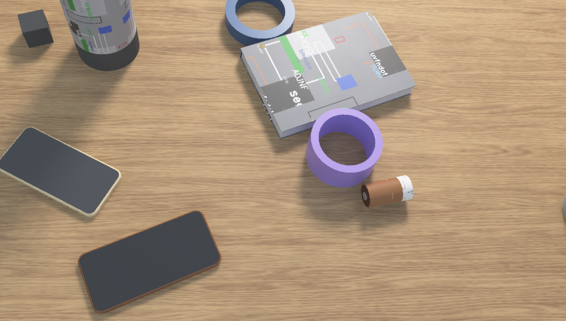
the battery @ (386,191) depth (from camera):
74.3 cm
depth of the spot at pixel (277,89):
80.6 cm
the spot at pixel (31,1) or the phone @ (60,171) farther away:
the spot at pixel (31,1)
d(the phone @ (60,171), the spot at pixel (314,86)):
36.1 cm
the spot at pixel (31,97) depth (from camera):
78.6 cm
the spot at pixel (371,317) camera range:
70.2 cm
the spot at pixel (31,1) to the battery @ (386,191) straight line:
59.4 cm
